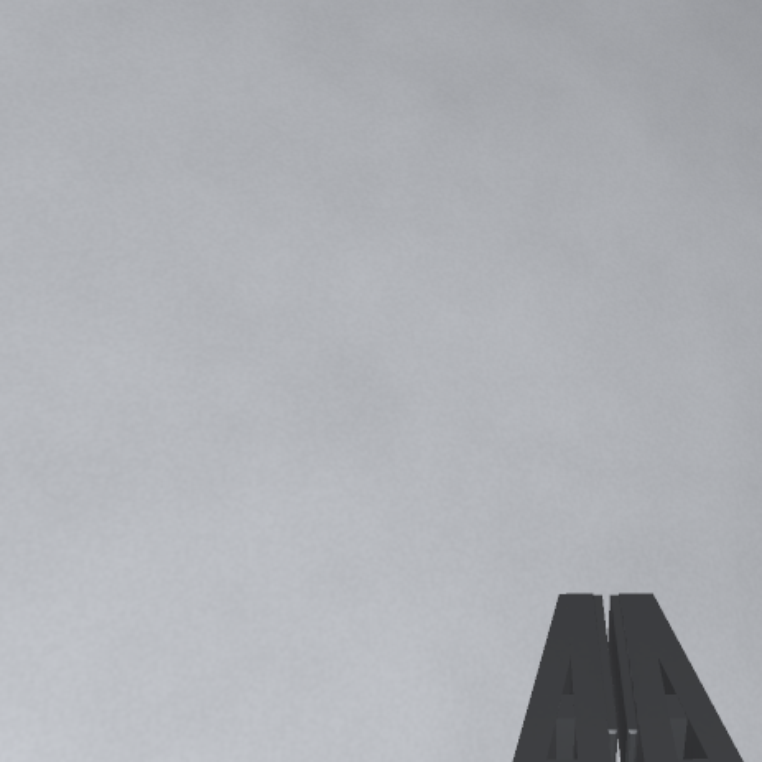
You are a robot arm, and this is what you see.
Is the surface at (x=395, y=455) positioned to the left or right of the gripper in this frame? Left
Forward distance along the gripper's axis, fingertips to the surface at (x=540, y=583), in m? Around 0.018 m
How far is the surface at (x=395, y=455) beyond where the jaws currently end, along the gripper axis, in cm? Around 2.8 cm
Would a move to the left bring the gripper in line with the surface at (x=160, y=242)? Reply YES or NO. YES
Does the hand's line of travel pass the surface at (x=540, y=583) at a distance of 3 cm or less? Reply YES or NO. YES
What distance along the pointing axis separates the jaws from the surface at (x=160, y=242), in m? Around 0.043 m
